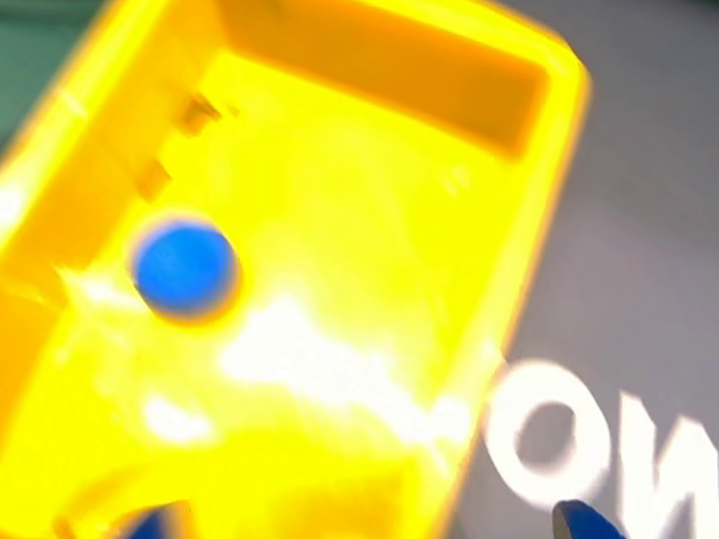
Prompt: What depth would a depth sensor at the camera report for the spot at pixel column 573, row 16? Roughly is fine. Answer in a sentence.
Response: The spot at pixel column 573, row 16 sits about 0.24 metres away.

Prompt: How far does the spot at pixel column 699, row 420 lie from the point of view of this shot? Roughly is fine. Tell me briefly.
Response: About 0.20 metres.

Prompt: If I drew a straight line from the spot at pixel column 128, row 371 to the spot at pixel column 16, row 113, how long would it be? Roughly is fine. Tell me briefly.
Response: Close to 0.11 metres.

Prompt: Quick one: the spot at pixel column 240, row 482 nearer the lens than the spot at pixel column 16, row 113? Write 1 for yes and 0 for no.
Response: 1

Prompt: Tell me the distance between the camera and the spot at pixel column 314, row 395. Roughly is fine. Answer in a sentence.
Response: The depth is 0.20 metres.

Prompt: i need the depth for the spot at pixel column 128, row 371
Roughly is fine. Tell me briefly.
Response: Somewhere near 0.20 metres.

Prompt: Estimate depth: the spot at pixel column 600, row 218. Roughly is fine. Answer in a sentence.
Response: It's roughly 0.22 metres from the lens.

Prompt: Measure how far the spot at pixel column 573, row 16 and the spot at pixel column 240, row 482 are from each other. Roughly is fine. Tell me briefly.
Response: Roughly 0.23 metres.

